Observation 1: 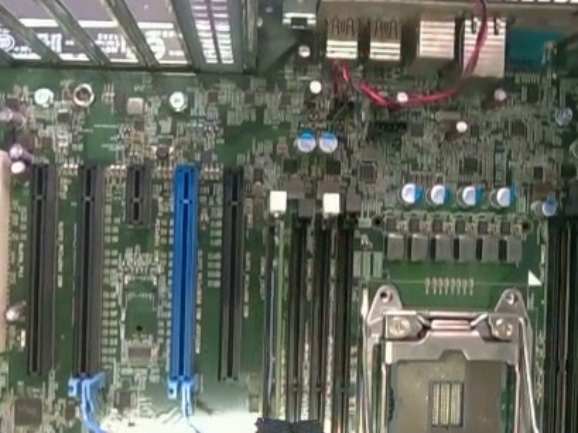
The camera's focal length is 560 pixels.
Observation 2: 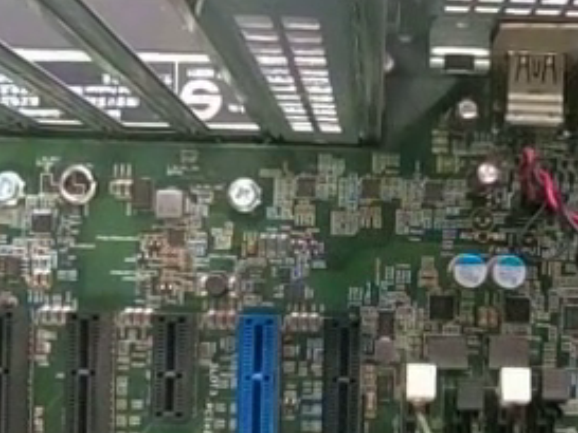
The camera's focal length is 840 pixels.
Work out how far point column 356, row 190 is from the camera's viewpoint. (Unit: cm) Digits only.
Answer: 21.1
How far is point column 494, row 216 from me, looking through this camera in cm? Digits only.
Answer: 20.7
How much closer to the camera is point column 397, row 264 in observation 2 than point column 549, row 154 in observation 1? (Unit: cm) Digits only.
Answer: 4.9
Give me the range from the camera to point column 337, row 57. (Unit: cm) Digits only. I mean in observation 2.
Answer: 13.6
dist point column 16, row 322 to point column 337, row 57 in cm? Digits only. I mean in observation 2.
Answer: 11.8
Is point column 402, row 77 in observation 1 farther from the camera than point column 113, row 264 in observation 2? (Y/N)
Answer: Y
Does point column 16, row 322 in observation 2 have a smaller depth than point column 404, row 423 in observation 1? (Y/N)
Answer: Y
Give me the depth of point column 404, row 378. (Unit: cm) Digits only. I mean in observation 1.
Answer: 24.5
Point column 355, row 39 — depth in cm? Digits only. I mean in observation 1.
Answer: 23.4
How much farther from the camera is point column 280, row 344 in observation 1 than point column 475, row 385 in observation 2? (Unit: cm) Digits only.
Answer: 5.9
